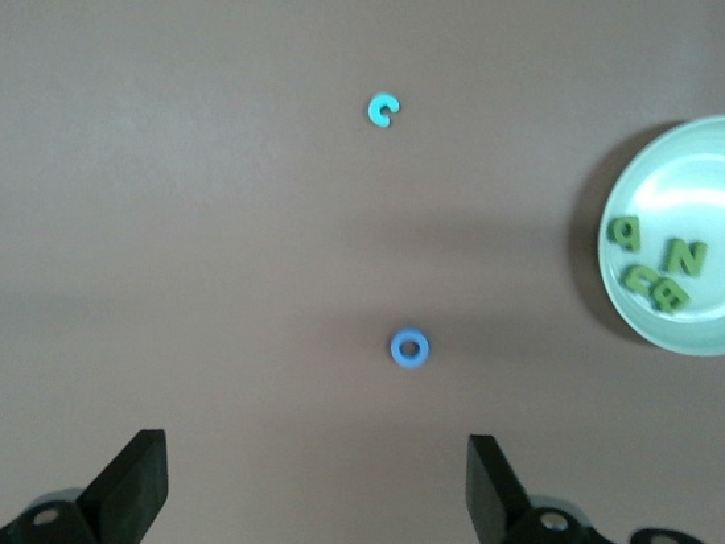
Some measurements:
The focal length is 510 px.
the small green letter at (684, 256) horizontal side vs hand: right
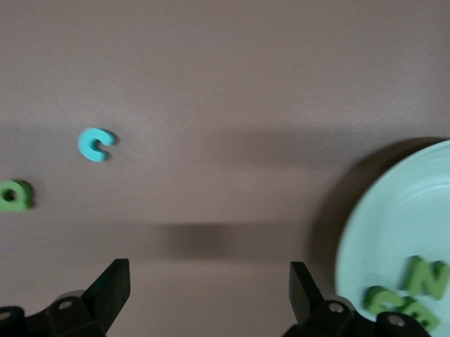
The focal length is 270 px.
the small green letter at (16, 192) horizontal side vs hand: left
